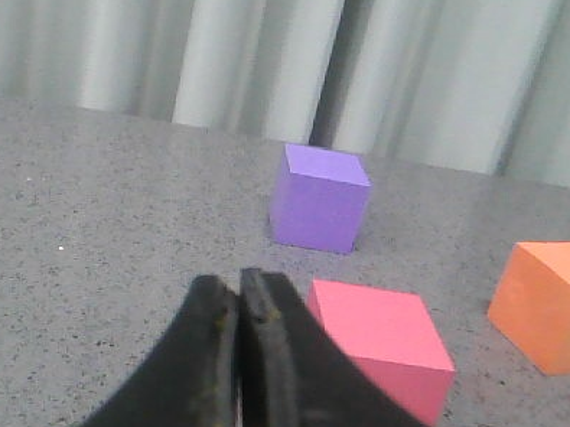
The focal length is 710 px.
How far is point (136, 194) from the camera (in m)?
0.564
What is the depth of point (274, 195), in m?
0.561
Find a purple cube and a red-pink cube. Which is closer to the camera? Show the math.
Purple cube: at (323, 185), depth: about 51.4 cm
Red-pink cube: at (384, 329), depth: about 34.5 cm
Comparison: 34.5 < 51.4
Closer to the camera: red-pink cube
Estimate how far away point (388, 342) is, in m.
0.336
